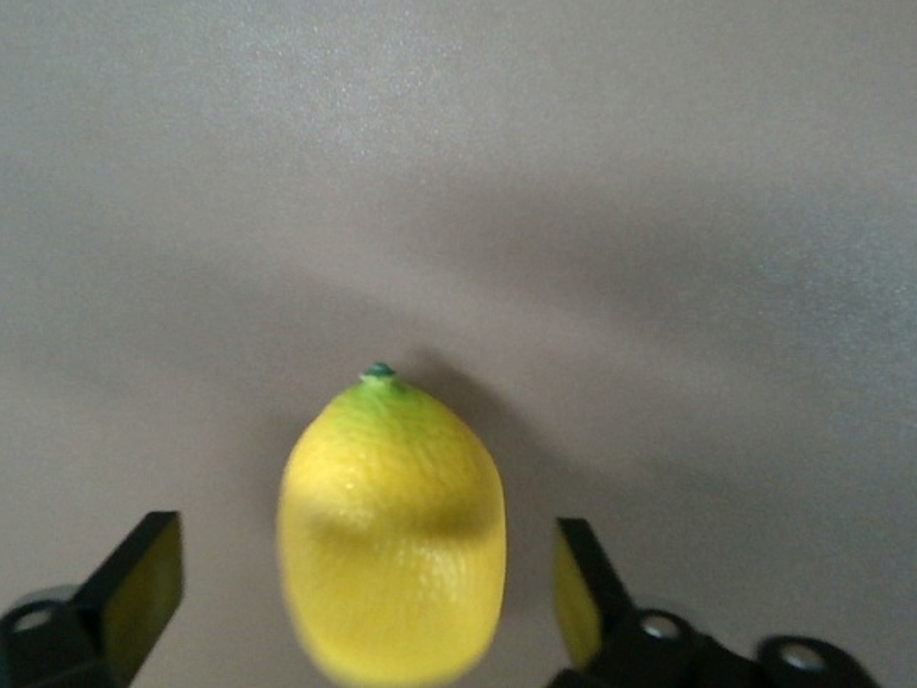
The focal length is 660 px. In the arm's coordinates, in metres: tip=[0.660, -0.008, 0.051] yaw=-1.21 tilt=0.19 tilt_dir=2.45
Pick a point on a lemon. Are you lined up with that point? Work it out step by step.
Lemon: at (392, 534)
Spot straight below the gripper: (369, 552)
Error right in the picture ≈ 0.009 m
Error up in the picture ≈ 0.013 m
Picture right, in the arm's axes = (cos(yaw), sin(yaw)) = (cos(-1.21), sin(-1.21)) = (0.353, -0.936)
Picture up, in the arm's axes = (-sin(yaw), cos(yaw)) = (0.936, 0.353)
Move = error right × picture right + error up × picture up = 0.009 × (0.353, -0.936) + 0.013 × (0.936, 0.353) = (0.015, -0.004) m
Target = tip + move = (0.660, -0.008) + (0.015, -0.004) = (0.675, -0.012) m
Distance to move = √(0.015² + (-0.004)²) = 0.016 m
Lined up (within 0.02 m)? 0.016 < 0.02, so yes
